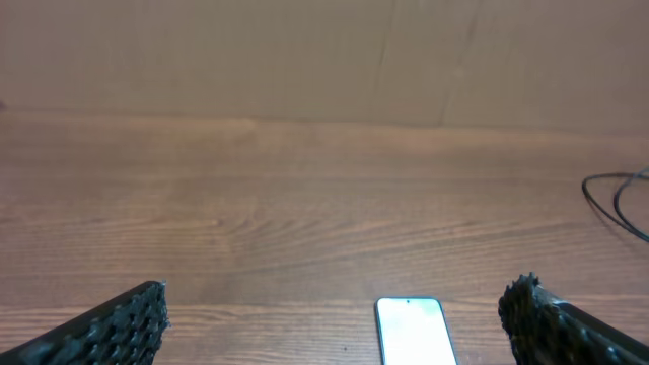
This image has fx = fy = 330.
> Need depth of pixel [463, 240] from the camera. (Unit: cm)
45.4 cm
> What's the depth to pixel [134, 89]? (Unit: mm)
578 mm
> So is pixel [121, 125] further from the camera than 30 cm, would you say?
yes
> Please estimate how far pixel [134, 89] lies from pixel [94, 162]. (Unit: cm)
15.5 cm
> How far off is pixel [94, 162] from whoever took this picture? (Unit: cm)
50.2 cm
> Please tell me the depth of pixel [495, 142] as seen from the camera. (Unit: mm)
642 mm
